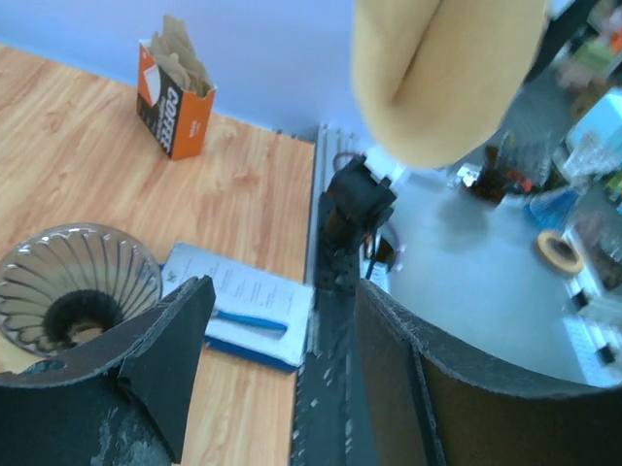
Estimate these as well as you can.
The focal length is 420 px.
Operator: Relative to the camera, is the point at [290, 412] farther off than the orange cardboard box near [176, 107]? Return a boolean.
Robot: false
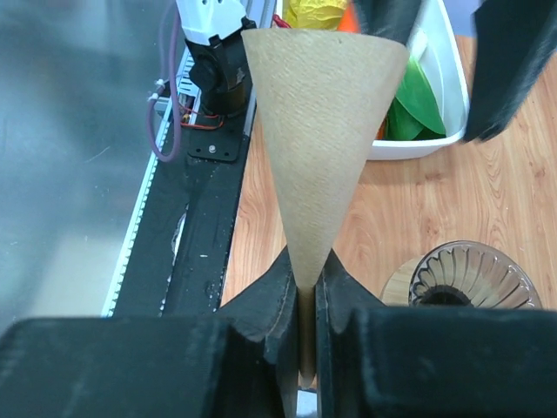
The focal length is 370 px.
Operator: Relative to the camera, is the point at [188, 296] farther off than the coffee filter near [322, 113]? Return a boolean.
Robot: true
